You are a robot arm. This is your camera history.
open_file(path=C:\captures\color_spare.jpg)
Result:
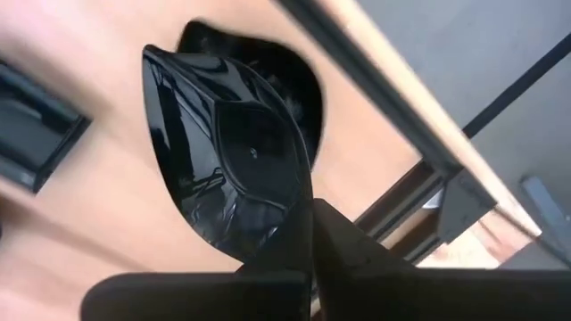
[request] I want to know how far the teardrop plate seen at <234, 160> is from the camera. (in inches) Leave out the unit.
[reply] 4.9
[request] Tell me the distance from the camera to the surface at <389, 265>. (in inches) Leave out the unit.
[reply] 2.4
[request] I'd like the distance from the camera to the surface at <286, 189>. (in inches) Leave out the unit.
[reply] 5.0
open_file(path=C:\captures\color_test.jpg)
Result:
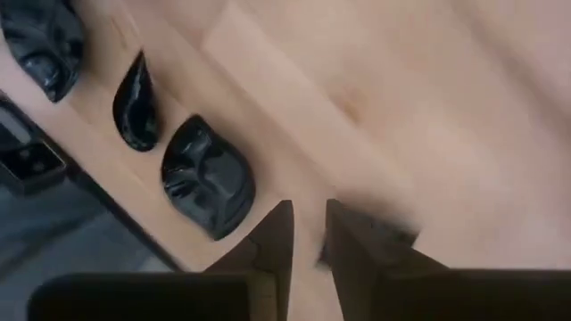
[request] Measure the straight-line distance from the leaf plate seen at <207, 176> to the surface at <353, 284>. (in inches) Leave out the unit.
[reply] 6.8
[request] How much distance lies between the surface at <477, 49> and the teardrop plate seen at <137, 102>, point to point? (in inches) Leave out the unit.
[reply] 9.7
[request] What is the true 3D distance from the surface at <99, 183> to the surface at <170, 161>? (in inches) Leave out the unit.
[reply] 5.2
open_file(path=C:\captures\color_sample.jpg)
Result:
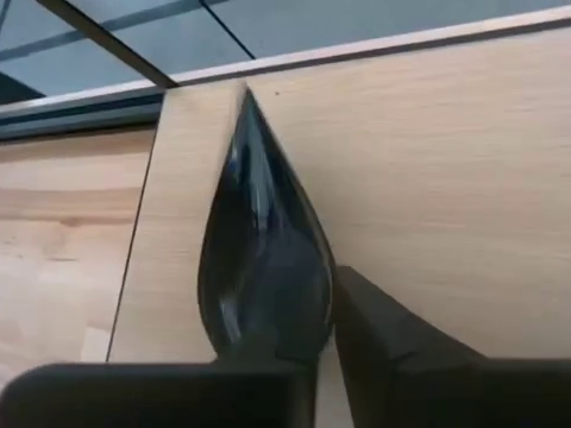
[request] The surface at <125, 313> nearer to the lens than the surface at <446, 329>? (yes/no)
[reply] no
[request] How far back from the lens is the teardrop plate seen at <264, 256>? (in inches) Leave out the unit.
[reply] 5.0
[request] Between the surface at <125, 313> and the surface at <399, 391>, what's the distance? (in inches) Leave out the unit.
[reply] 5.7
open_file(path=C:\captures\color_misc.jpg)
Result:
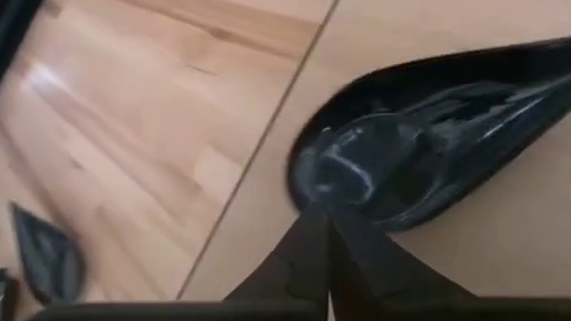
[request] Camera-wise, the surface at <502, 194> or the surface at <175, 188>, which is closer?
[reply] surface at <502, 194>
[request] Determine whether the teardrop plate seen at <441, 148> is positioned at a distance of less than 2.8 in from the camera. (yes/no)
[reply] no
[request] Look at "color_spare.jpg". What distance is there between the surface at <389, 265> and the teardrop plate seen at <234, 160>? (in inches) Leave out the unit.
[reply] 3.2
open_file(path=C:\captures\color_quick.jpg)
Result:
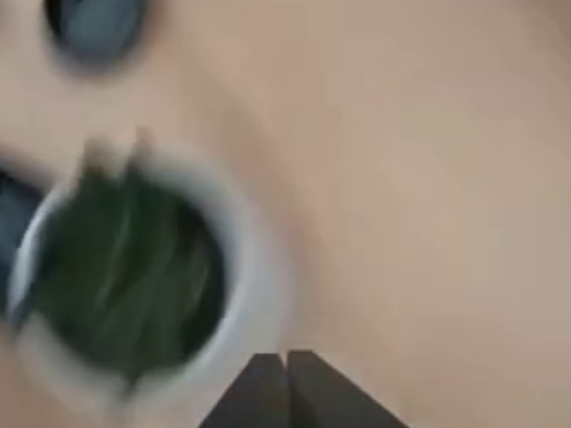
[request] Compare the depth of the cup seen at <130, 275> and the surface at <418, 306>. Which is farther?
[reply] surface at <418, 306>
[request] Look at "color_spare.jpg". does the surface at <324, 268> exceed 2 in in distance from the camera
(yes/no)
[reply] yes
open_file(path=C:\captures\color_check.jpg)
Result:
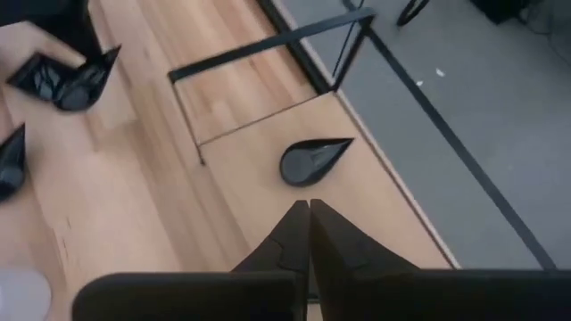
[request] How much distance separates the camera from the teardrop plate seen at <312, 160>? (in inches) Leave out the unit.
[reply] 13.5
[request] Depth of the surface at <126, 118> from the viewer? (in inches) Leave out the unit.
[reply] 15.3
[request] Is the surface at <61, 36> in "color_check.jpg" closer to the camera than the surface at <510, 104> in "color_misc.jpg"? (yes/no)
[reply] no
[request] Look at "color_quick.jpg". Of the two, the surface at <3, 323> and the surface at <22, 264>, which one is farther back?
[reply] surface at <3, 323>
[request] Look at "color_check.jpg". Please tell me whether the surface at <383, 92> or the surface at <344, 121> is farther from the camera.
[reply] surface at <383, 92>
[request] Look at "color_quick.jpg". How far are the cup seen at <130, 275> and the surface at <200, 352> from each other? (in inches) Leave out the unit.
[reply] 1.2
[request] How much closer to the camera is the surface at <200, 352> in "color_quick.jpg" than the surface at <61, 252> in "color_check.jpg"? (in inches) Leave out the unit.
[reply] 4.8
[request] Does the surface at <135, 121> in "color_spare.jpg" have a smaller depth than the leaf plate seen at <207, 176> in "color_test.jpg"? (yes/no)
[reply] yes
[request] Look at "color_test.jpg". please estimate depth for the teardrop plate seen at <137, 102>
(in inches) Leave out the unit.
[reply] 9.4
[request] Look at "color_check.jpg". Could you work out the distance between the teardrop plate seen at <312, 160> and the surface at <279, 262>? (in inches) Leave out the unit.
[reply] 11.2
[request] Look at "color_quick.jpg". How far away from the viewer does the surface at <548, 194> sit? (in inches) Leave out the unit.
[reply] 10.2
